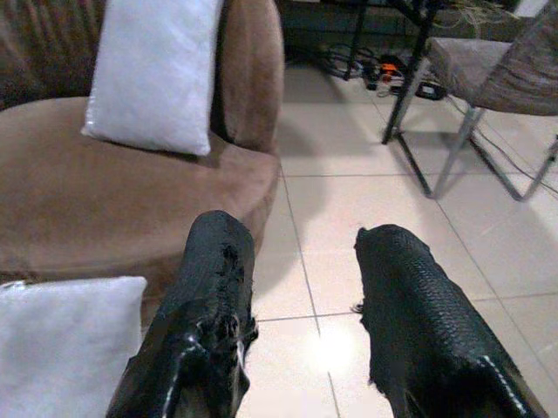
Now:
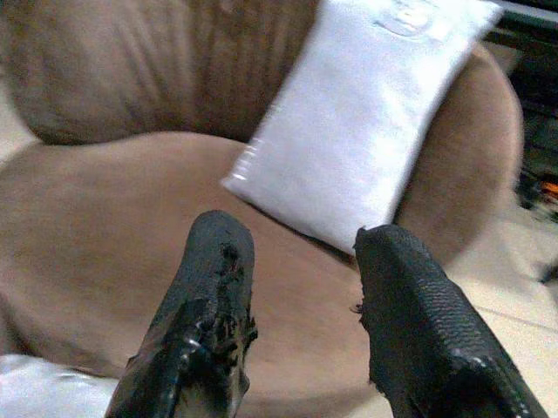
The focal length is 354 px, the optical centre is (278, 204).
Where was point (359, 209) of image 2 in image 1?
[183, 119]
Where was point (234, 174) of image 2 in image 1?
[87, 122]
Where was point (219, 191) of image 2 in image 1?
[81, 138]
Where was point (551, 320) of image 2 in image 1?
[390, 167]
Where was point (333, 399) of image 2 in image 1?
hidden
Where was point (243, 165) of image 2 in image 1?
[91, 113]
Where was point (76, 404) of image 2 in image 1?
[19, 298]
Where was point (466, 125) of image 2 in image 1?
[241, 37]
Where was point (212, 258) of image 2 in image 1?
on the gripper
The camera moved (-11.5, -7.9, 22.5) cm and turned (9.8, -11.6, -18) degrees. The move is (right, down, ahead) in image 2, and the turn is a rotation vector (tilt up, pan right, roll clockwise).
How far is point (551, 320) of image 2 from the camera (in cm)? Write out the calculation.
Same point in image 1: (390, 167)
Lens distortion: small
Corrected for the turn = (390, 167) rotated by (-9.8, 11.6, 18) degrees = (472, 278)
Disparity in x = 472 − 551 = -79 px
Pixels from centre = 472 − 278 = 194 px
Depth = (focal length × move right − pixels from centre × move ahead) / disparity = (354 × (-11.5) − 194 × 22.5) / (-79) = (-4071 − 4365) / (-79) = -8436 / (-79) = 106.8 cm
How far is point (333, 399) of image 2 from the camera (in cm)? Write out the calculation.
Same point in image 1: hidden, so can't triangulate
Depth by eye ≈ 41.7 cm
